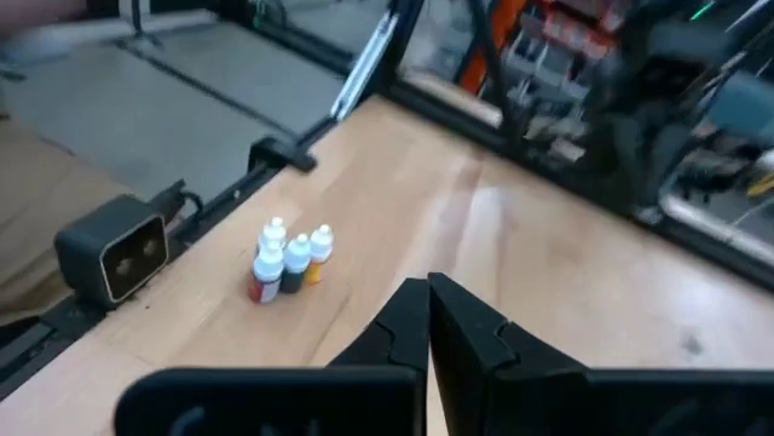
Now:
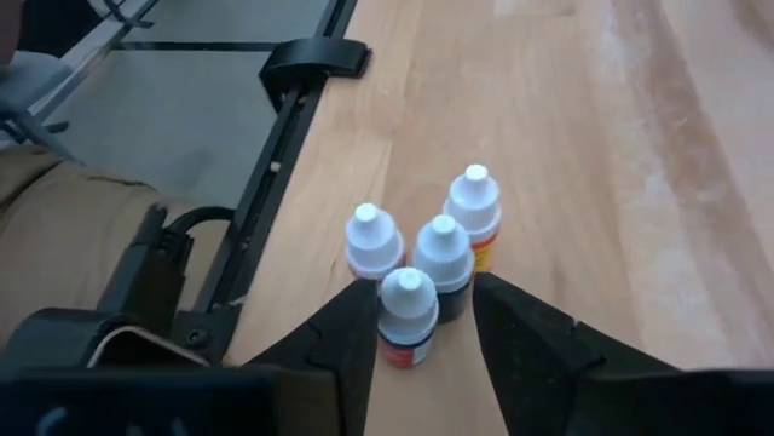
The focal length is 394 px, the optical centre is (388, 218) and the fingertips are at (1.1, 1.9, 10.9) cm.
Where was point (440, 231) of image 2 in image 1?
[300, 241]
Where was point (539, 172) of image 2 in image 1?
[364, 255]
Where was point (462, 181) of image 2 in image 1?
[318, 230]
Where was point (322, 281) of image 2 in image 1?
[233, 256]
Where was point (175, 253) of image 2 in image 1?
[178, 205]
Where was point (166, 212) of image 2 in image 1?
[185, 186]
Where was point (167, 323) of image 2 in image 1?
[160, 231]
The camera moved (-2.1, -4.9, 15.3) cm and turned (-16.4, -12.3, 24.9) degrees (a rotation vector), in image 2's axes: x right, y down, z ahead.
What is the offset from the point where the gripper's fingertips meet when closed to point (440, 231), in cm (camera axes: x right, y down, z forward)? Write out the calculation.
In image 1: (300, 241)
Lens distortion: small
Without the rotation = (300, 241) rotated by (16.4, 12.3, -24.9) degrees = (377, 147)
Shift in y = 147 - 231 = -84 px
Pixels from centre = 147 - 218 = -71 px
Depth = (focal length × move down - pixels from centre × move ahead) / shift = (394 × (-4.9) - (-71) × 15.3) / (-84) = (-1930.6 - (-1086.3)) / (-84) = -844.3 / (-84) = 10.1 cm
Right of the camera = (x - centre x) × depth / focal length = (440 - 388) × 10.1 / 394 = 1.3 cm
Down from the camera = (y - centre y) × depth / focal length = (231 - 218) × 10.1 / 394 = 0.3 cm
From the fingertips = (right, down, depth) - fingertips = (1.3, 0.3, 10.1) - (1.1, 1.9, 10.9) = (0.2, -1.6, -0.8) cm
Between the fingers? maybe
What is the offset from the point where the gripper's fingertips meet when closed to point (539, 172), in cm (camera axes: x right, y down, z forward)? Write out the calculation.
In image 1: (364, 255)
Lens distortion: small
Without the rotation = (364, 255) rotated by (16.4, 12.3, -24.9) degrees = (441, 132)
Shift in x = 441 - 539 = -98 px
Pixels from centre = 441 - 388 = 53 px
Depth = (focal length × move right - pixels from centre × move ahead) / shift = (394 × (-2.1) - 53 × 15.3) / (-98) = (-827.4 - 810.9) / (-98) = -1638.3 / (-98) = 16.7 cm
Right of the camera = (x - centre x) × depth / focal length = (539 - 388) × 16.7 / 394 = 6.4 cm
Down from the camera = (y - centre y) × depth / focal length = (172 - 218) × 16.7 / 394 = -1.9 cm
From the fingertips = (right, down, depth) - fingertips = (6.4, -1.9, 16.7) - (1.1, 1.9, 10.9) = (5.3, -3.8, 5.8) cm
Between the fingers? no
